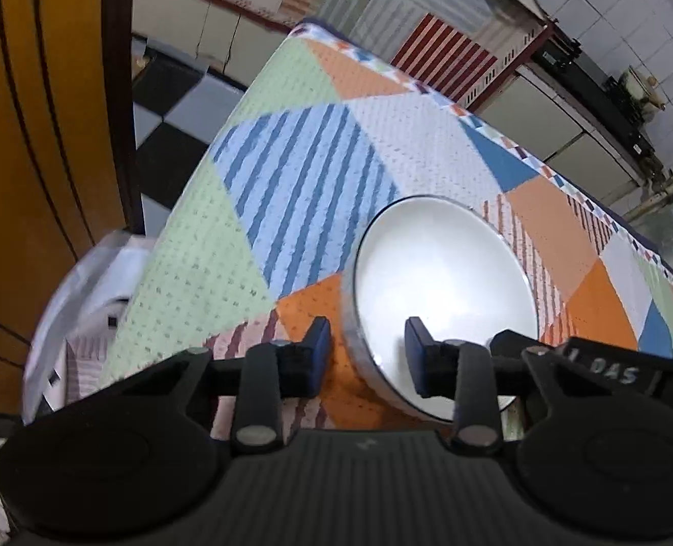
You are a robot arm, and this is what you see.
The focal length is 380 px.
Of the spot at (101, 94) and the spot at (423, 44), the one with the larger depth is the spot at (423, 44).
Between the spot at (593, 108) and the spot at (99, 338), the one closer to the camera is the spot at (99, 338).
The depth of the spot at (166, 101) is 1.084 metres.
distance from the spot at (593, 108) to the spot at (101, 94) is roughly 1.330 metres
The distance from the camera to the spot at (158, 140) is 1.030 metres.
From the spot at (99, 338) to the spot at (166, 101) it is 0.975 metres.
